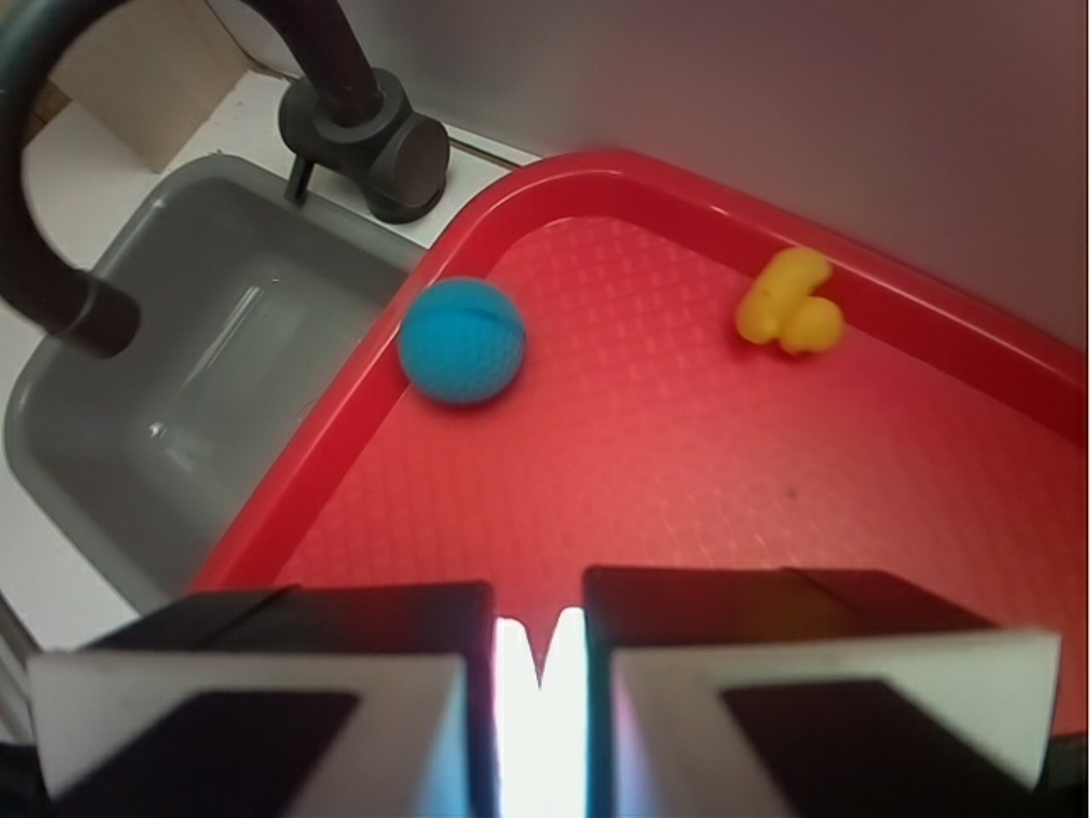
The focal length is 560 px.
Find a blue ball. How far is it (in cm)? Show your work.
Pixel: (464, 331)
Edges: (399, 340), (525, 340)
Size in pixels = 525 - 399 = 126 px
Actual size ≈ 4.0 cm
Distance from the camera = focal length * actual size / size in pixels = 560 * 4.0 / 126 = 17.8 cm
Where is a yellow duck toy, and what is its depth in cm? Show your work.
Pixel: (777, 311)
Edges: (790, 249), (790, 353)
Size in pixels = 353 - 249 = 104 px
Actual size ≈ 3.1 cm
Distance from the camera = focal length * actual size / size in pixels = 560 * 3.1 / 104 = 16.7 cm
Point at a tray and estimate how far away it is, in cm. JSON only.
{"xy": [917, 452], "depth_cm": 16.7}
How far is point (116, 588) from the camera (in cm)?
21.6
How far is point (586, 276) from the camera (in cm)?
20.6
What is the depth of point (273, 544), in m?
0.192
